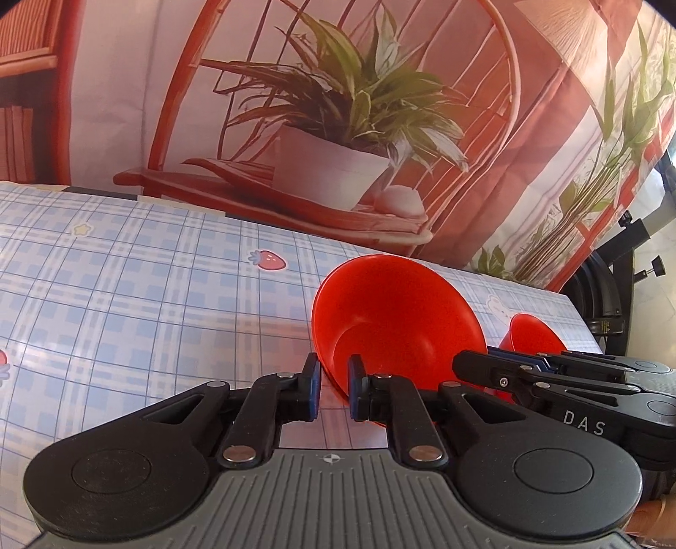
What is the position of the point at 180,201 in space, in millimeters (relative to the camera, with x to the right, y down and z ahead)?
(-185, -103, 347)

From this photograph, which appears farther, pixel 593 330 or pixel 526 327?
pixel 593 330

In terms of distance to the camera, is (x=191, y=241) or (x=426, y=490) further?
(x=191, y=241)

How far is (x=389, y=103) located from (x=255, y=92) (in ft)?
0.480

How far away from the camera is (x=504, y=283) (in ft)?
1.397

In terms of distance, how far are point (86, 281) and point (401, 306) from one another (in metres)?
0.222

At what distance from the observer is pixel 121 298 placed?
6.93 inches

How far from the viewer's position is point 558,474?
4.4cm

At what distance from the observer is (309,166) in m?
0.352

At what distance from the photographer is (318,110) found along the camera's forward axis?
0.302 metres

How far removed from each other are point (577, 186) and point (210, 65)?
623 mm

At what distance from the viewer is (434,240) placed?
51.3 centimetres

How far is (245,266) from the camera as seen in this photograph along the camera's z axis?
0.797 feet

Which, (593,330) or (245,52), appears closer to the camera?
(245,52)

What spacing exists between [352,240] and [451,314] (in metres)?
0.262

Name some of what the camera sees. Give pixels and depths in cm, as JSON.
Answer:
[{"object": "strawberry", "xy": [267, 260], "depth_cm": 25.8}, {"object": "yellow star", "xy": [79, 229], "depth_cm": 19.3}]

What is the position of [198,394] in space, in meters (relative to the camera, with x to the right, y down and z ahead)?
(-0.040, 0.033, 0.085)

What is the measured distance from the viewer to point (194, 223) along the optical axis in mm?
255
